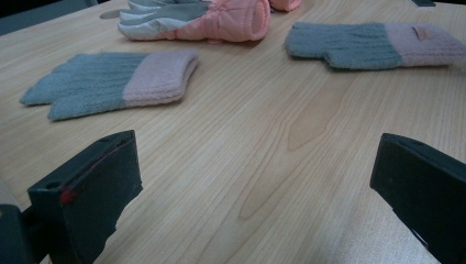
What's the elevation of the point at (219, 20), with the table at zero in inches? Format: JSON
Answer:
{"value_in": 1.2}
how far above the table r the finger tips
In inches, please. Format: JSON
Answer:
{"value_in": 1.5}
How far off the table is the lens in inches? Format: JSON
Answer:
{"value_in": 4.8}
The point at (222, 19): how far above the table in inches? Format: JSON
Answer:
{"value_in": 1.3}
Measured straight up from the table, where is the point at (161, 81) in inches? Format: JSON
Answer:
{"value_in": 0.6}
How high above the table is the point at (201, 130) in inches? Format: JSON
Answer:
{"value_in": 0.0}
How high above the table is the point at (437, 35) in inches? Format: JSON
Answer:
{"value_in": 0.6}
